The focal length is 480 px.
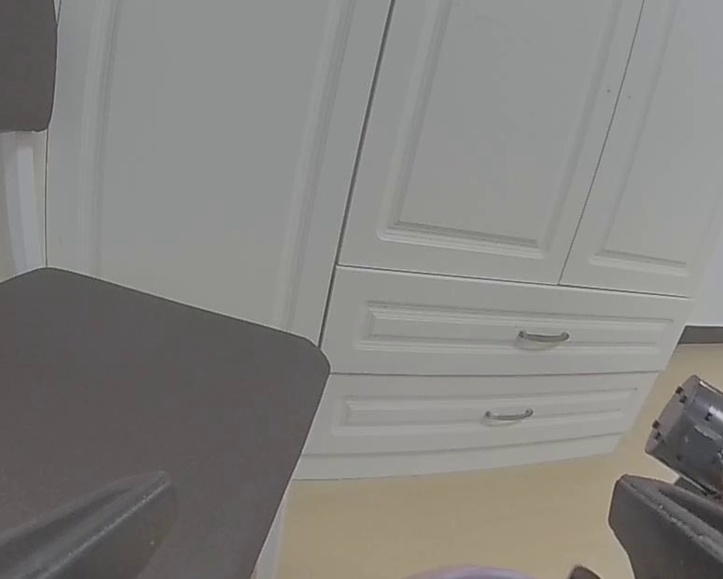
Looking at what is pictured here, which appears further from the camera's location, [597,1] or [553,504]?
[553,504]

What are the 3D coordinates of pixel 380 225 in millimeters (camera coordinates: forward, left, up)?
(680, -26, 91)

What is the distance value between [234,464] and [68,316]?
0.246 meters

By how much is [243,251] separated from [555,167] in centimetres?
48.8

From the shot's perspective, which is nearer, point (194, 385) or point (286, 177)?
point (194, 385)

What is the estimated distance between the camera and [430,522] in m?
0.847

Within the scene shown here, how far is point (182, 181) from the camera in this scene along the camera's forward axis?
1.931ft

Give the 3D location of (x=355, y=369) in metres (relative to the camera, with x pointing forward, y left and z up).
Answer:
(0.781, 0.009, -0.129)

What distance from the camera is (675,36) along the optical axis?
642mm

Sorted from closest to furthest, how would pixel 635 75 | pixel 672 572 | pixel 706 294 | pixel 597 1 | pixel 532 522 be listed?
pixel 672 572, pixel 597 1, pixel 635 75, pixel 532 522, pixel 706 294

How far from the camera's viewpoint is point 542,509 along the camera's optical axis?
907mm

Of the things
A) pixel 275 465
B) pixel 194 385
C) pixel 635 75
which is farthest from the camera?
pixel 635 75

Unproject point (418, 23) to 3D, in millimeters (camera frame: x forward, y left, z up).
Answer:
(562, -72, 341)

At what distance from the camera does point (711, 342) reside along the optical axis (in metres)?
1.916

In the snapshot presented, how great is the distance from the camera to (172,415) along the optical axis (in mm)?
352

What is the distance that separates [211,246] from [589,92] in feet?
1.989

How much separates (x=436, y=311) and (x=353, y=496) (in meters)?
0.396

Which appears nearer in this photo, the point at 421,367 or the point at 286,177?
the point at 286,177

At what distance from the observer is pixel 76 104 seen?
51.1cm

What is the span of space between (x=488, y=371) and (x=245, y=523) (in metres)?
0.640

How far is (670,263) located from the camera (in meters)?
0.858

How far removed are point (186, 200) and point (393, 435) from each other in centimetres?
54.8

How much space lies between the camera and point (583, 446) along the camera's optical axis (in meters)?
1.045
